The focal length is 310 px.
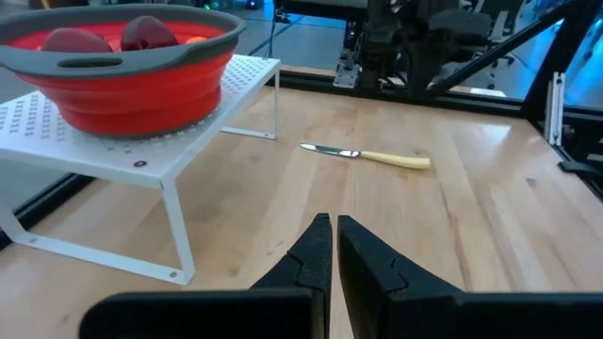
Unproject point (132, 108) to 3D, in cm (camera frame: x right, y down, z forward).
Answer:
(-12.8, -4.8, 22.6)

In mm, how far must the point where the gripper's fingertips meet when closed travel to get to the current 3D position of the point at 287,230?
269

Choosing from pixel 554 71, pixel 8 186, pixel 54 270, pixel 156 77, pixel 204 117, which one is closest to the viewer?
pixel 156 77

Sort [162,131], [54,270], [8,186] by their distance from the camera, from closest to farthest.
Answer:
1. [162,131]
2. [54,270]
3. [8,186]

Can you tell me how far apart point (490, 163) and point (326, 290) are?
0.556 metres

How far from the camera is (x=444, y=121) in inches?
25.49

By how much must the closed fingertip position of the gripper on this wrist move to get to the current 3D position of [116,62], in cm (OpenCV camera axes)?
(-12.3, -8.5, 7.2)

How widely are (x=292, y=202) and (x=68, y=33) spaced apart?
28.7 cm

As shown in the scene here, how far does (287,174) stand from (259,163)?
5.3 cm

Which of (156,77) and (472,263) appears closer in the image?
(156,77)

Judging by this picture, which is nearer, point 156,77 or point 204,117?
point 156,77

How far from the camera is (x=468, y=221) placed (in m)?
0.398

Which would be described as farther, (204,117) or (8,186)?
(8,186)

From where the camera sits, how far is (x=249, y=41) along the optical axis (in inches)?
158.06

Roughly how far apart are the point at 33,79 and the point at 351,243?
0.762ft

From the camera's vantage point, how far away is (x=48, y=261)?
318 mm

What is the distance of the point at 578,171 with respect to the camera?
503 millimetres

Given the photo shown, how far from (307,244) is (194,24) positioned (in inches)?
13.35

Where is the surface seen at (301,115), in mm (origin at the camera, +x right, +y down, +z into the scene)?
(-4, -119, 635)

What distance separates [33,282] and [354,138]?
0.479 metres

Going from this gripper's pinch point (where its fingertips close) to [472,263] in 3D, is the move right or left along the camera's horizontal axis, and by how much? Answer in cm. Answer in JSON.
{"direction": "right", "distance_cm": 18.1}

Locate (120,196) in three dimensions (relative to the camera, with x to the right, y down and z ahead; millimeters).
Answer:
(-247, 32, 406)

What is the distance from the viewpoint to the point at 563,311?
0.035 metres

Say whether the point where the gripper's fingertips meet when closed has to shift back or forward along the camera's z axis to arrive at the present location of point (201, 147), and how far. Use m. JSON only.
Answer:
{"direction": "forward", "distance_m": 0.163}

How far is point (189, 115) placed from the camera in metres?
0.262

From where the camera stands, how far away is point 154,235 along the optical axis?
1.158 ft

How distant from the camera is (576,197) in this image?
17.84 inches
